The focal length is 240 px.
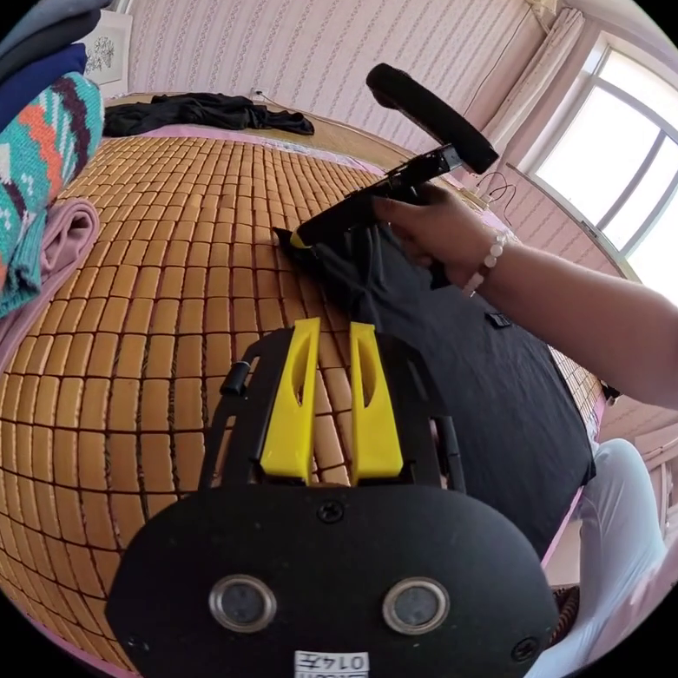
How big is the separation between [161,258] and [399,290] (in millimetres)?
301

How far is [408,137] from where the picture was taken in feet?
4.770

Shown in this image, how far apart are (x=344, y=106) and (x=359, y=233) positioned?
1603 millimetres

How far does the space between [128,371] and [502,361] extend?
1.517 feet

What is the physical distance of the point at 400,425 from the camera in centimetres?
7.3

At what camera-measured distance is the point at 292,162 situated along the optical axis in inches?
19.22

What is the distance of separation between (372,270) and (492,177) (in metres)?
2.218

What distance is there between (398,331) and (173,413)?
241 millimetres

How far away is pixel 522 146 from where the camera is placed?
125.3 cm

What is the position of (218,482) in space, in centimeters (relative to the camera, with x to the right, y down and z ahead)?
(-3.4, 4.1, 5.7)

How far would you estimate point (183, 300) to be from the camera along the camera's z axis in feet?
0.639

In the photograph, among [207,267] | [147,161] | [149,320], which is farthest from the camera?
[147,161]

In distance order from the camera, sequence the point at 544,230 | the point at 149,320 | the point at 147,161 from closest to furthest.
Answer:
the point at 149,320 → the point at 147,161 → the point at 544,230

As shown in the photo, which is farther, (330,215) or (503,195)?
(503,195)

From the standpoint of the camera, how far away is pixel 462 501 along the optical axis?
0.049m

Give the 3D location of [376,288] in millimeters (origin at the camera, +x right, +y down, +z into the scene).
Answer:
(49, -65, 309)

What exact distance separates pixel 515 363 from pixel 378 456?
40.7 centimetres

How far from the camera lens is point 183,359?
0.552 feet

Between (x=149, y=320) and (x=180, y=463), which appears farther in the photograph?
(x=149, y=320)

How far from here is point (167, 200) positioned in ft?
0.837

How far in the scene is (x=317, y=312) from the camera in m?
0.249

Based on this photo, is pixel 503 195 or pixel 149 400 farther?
pixel 503 195

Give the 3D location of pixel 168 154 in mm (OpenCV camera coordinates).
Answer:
(-345, -360, 326)
